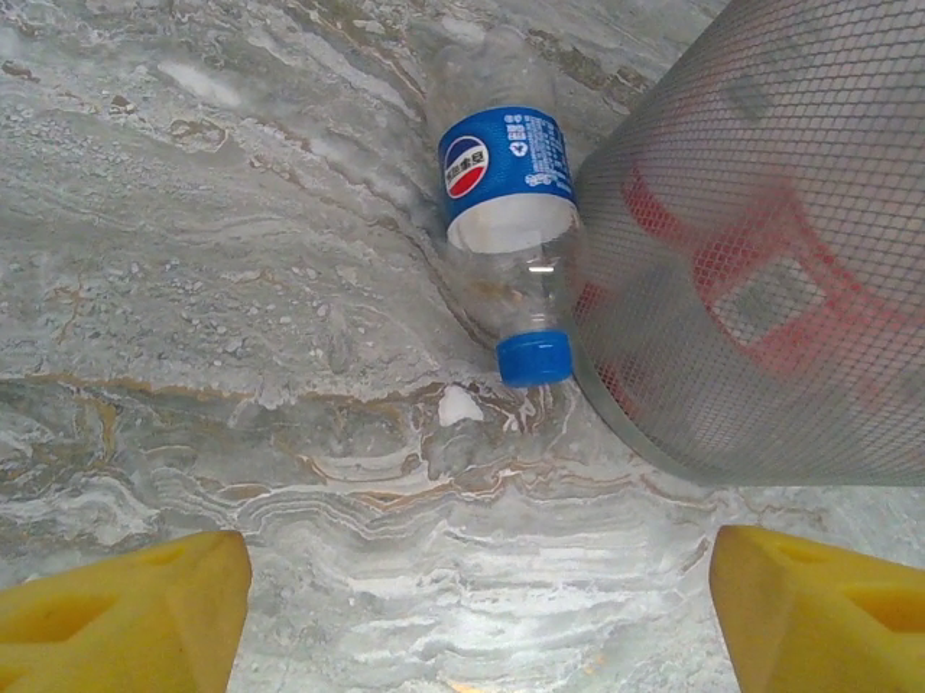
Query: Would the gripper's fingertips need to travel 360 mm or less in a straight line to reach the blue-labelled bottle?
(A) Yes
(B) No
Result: (A) Yes
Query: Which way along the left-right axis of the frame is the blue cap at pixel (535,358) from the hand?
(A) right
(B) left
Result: (A) right
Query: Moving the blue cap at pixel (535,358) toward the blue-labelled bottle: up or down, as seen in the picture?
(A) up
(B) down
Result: (A) up
